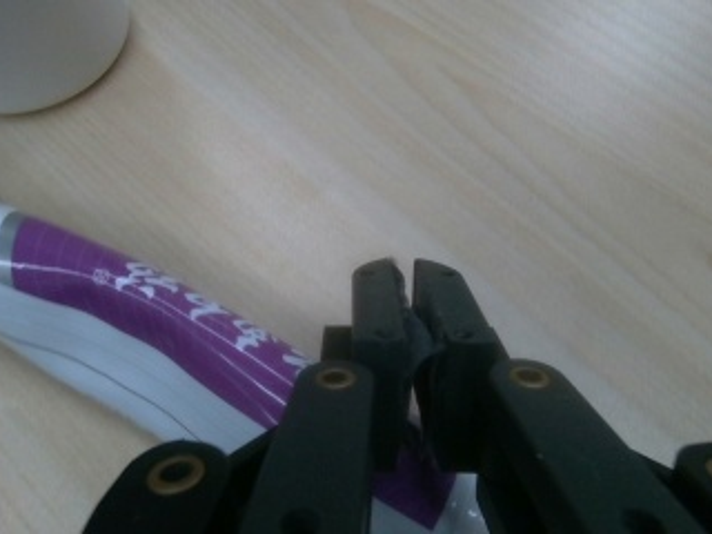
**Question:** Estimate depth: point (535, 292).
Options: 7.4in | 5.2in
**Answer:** 5.2in

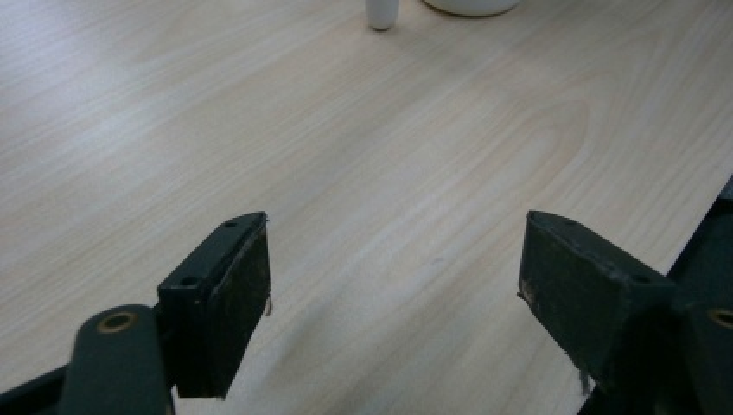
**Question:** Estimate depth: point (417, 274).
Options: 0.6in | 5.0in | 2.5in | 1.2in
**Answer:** 5.0in

